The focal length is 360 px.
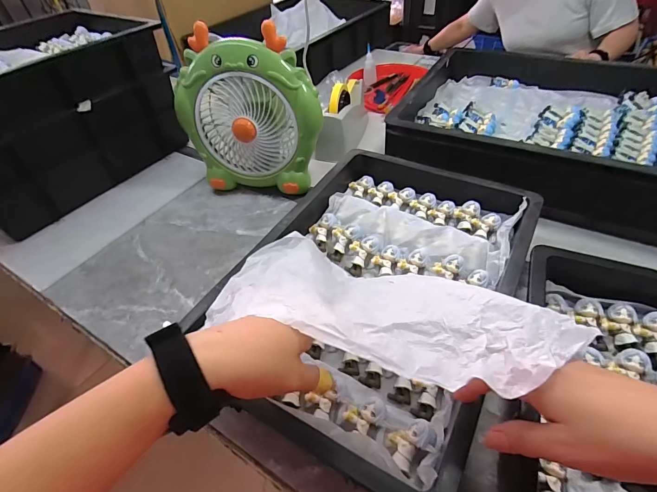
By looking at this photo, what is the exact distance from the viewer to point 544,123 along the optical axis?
670mm

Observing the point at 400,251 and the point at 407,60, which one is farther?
the point at 407,60

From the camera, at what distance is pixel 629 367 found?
1.226 ft

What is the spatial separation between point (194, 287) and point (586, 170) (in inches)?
24.80

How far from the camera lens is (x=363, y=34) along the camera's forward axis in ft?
3.70

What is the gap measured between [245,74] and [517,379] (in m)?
0.56

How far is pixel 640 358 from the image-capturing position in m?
0.37

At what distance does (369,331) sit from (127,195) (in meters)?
0.65

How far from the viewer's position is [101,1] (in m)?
1.00

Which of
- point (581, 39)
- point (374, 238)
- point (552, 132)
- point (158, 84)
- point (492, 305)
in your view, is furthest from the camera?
point (581, 39)

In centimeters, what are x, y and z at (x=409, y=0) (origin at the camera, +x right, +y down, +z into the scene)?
(47.0, -143.3, 211.1)

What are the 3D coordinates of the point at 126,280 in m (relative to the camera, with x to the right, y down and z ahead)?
(-0.319, 0.054, 0.571)

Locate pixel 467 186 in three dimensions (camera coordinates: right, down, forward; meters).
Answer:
(0.214, -0.091, 0.555)

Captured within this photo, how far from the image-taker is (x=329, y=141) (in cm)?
73.3

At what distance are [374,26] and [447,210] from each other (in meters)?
0.87

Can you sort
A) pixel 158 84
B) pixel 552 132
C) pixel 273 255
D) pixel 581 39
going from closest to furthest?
pixel 273 255
pixel 552 132
pixel 158 84
pixel 581 39

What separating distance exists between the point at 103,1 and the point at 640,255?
4.467 ft

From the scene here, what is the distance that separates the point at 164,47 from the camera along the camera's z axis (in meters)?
1.03

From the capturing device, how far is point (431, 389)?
15.46 inches

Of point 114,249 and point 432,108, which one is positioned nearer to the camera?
point 114,249

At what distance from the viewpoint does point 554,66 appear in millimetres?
771

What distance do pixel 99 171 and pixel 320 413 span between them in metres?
0.65

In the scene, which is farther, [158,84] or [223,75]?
[158,84]
